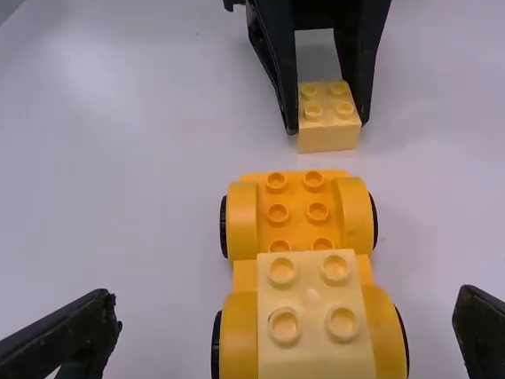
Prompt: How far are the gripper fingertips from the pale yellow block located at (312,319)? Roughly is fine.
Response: 1 cm, roughly.

